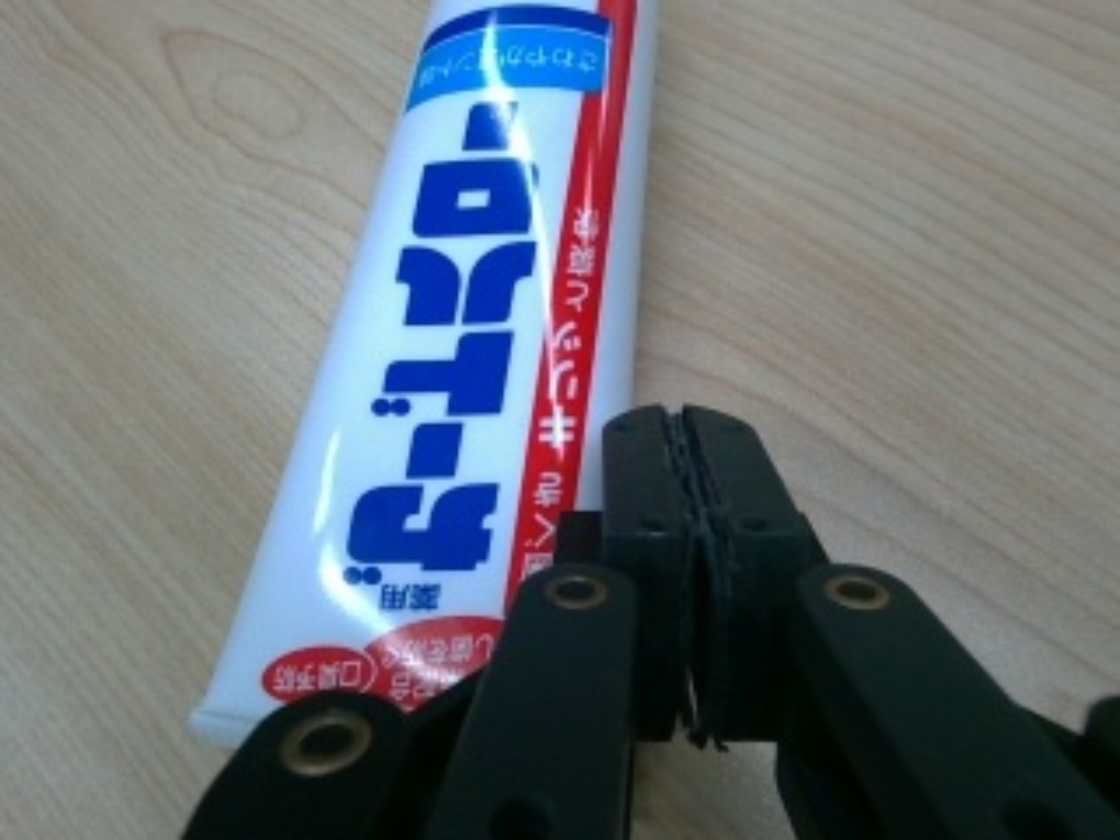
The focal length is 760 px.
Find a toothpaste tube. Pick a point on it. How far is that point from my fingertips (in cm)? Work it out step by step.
Where the fingertips would meet: pixel (667, 463), depth ≈ 11.2 cm
Toothpaste tube: pixel (470, 379), depth ≈ 10.6 cm
Forward = object depth - fingertip depth = 10.6 - 11.2 = -0.6 cm
Right of the fingertips ≈ -2.8 cm
Down from the fingertips ≈ -1.2 cm
Straight-line distance = √(forward² + right² + down²) = √((-0.6)² + (-2.8)² + (-1.2)²) = 3.1 cm
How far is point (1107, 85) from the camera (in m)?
0.15
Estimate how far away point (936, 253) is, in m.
0.14
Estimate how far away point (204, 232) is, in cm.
14.8
